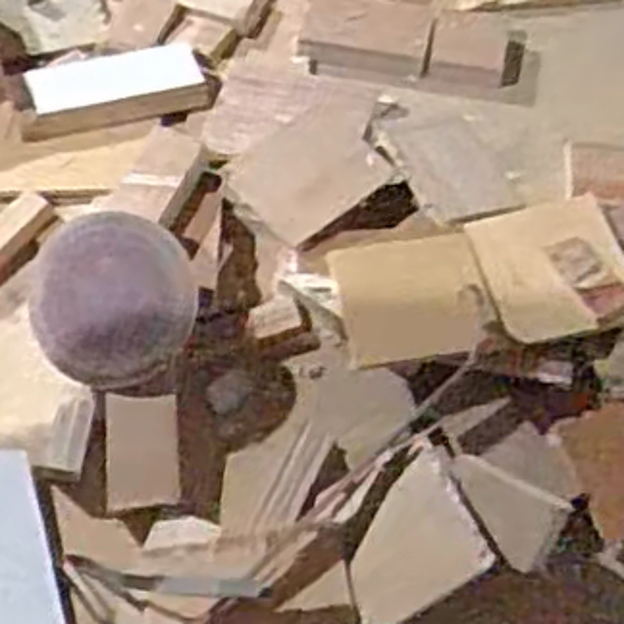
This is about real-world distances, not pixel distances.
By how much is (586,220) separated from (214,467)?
8.77 inches

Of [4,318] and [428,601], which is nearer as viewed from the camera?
[428,601]

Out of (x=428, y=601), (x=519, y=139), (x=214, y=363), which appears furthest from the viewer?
(x=519, y=139)

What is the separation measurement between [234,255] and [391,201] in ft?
0.282

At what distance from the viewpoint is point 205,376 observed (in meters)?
0.567

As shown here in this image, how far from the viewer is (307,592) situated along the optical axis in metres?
0.498

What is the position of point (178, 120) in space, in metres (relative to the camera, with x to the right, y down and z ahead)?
(-0.074, -0.106, 0.618)

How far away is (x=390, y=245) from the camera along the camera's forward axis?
571mm

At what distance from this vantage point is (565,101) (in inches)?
25.06

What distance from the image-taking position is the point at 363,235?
57.9 cm

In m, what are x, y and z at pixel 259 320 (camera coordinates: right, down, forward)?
(-0.027, 0.004, 0.572)

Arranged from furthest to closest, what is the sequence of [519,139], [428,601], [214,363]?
[519,139]
[214,363]
[428,601]

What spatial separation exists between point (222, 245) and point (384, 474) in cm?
14.7

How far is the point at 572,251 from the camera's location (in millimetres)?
561

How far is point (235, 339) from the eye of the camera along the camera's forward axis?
1.871ft

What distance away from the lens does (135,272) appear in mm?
537

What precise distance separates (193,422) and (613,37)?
0.330 m

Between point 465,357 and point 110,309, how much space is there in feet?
0.559

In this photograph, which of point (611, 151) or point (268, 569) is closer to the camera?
point (268, 569)

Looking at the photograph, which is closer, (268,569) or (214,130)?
(268,569)

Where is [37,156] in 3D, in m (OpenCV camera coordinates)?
(-0.150, -0.084, 0.606)

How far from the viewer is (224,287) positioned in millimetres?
571

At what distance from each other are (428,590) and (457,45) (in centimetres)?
31.3
